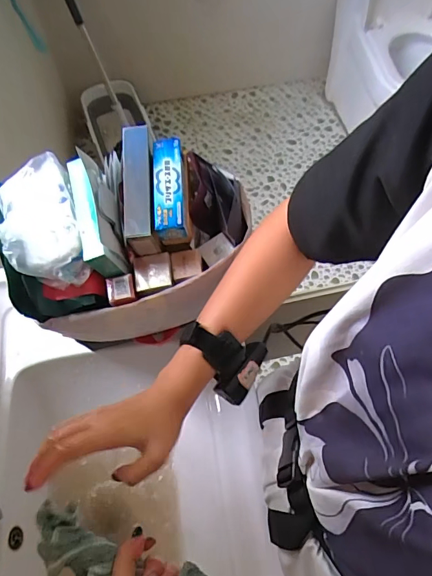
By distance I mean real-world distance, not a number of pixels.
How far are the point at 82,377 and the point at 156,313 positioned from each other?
0.772 ft

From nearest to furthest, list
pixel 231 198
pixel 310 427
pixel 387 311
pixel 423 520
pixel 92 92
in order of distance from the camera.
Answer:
pixel 423 520, pixel 387 311, pixel 310 427, pixel 231 198, pixel 92 92

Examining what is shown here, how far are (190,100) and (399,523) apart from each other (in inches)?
87.17

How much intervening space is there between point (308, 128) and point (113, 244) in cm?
182.1

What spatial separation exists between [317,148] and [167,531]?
1.749m

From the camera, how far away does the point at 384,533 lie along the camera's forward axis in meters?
0.234

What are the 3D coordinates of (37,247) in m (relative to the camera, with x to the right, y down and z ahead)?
(-0.188, -0.040, 0.431)

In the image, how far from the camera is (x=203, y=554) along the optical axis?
1.853 feet

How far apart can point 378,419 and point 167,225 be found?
27.3 cm

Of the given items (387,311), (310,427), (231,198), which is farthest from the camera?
(231,198)

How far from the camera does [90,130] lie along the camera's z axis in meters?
1.902

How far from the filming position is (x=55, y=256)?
1.429ft

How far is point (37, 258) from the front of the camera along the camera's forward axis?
1.412 feet

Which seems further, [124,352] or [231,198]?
[124,352]

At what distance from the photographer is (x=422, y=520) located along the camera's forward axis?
0.209 metres

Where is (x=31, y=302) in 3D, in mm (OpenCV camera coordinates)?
(-196, 17, 431)

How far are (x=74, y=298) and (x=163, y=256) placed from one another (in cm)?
10.8

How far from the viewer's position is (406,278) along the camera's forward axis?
0.771ft

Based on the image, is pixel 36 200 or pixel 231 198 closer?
pixel 36 200

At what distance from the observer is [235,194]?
0.483 m

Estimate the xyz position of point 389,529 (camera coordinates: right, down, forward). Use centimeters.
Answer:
(9.9, 13.9, 22.9)

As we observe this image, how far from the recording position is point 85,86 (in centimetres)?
177.1

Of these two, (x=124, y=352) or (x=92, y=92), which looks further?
(x=92, y=92)
